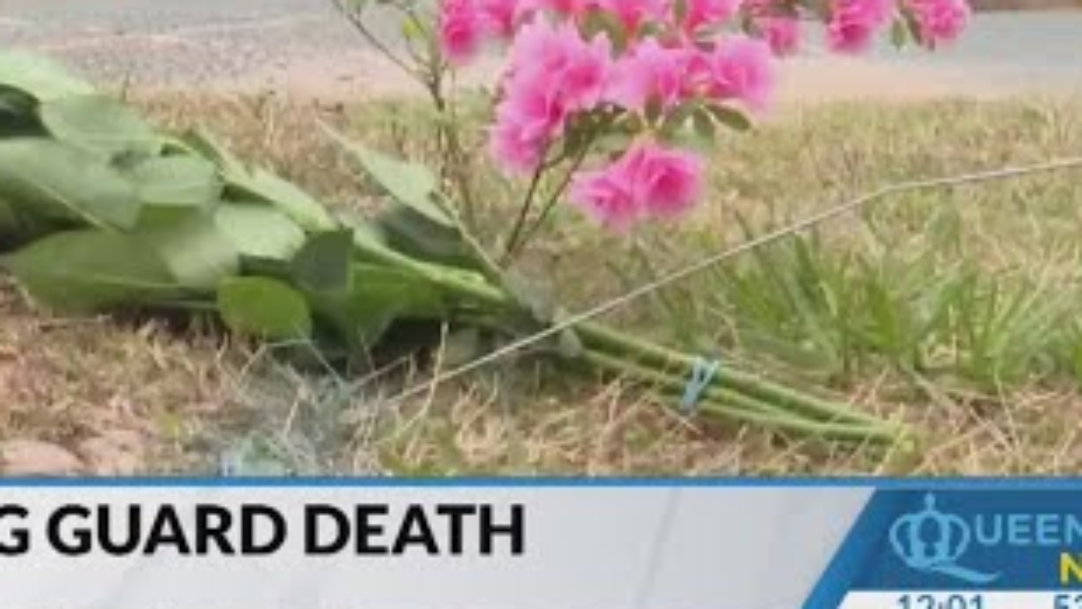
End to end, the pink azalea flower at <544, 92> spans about 0.07 m.
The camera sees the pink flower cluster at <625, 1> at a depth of 1.36 m.
